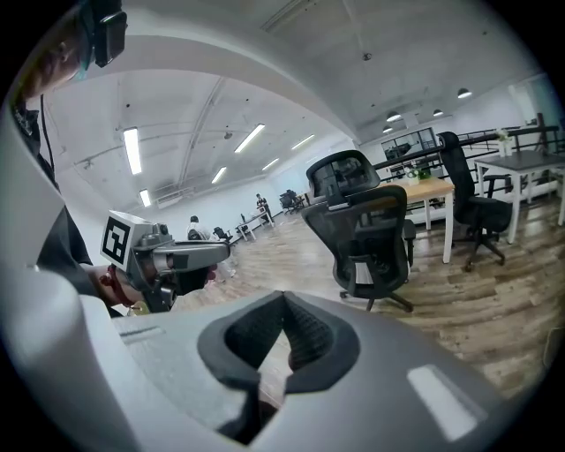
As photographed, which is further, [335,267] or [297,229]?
[297,229]

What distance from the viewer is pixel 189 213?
5.21 meters

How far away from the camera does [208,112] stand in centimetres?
214.6

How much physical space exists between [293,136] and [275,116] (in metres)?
2.26

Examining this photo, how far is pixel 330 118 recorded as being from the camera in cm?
223.1

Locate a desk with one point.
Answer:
(426, 188)

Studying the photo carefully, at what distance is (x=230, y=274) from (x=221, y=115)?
161.09 inches

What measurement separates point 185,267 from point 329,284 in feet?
5.51

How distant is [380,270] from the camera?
26.15 inches

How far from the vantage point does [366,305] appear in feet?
3.18

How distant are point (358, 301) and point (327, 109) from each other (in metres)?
2.84

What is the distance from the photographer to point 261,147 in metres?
5.85

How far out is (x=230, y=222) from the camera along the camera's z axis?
6.19 meters

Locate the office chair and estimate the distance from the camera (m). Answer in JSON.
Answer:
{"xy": [363, 231], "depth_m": 0.600}

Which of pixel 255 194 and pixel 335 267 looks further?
pixel 255 194

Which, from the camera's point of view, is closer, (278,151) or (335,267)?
(335,267)

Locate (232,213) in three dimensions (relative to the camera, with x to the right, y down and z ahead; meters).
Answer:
(-2.462, -0.585, 6.246)

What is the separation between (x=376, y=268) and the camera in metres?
0.65

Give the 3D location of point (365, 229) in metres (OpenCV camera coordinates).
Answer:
(0.394, 0.019, 0.584)
